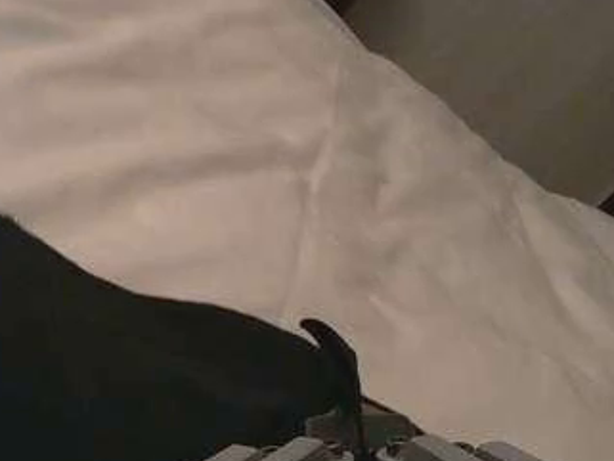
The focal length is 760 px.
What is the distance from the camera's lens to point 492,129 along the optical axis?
3484 mm

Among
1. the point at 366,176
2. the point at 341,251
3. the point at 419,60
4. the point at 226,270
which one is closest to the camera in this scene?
the point at 226,270

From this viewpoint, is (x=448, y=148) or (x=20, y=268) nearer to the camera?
(x=20, y=268)

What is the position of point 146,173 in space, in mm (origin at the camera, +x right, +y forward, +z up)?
(-94, 444, 33)

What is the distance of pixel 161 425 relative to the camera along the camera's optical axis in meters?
0.280

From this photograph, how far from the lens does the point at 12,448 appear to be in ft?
0.780

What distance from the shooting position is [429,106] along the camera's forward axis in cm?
127.4

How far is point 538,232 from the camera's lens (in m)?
1.096

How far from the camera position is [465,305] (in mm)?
636

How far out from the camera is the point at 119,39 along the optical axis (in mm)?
573

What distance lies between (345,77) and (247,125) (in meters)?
0.408

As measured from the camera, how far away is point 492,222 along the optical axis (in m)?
0.922

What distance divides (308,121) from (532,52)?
2890mm

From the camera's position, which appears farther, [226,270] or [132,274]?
[226,270]

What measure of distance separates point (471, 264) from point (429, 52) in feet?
9.130

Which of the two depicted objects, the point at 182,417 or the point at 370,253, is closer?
the point at 182,417

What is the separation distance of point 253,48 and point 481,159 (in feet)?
1.807

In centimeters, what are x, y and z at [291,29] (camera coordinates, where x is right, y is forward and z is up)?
(-1.9, 97.2, 25.5)

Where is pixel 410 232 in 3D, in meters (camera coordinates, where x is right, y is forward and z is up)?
(0.096, 0.696, -0.002)

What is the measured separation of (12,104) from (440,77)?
314.2 cm

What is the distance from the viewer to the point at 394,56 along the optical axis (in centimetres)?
335.9

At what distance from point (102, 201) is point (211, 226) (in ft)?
0.228

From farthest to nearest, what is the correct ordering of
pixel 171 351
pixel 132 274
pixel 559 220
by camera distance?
1. pixel 559 220
2. pixel 132 274
3. pixel 171 351
